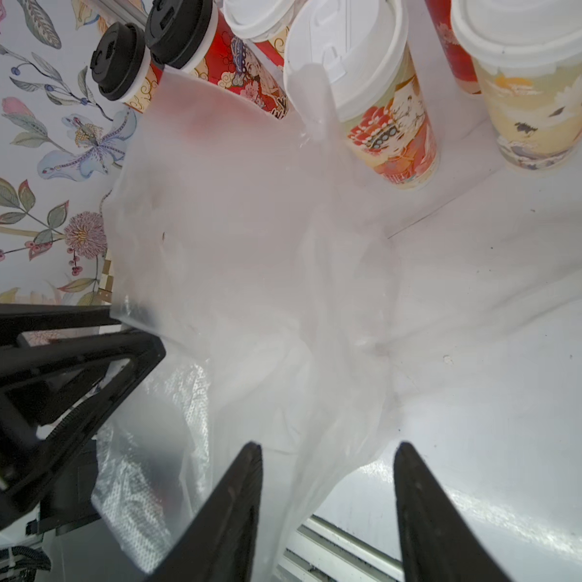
Query: Along the tool's up/down axis, how far is the cup @ (347, 35) from the gripper's pointing line? Measure in mm.
Result: up: 123
Query: Please say if the cup @ (347, 35) is on the left or right of the tool.
Result: right
Query: How far does the hand have to reach forward to get level with the cup @ (347, 35)? Measure in mm.
Result: 175
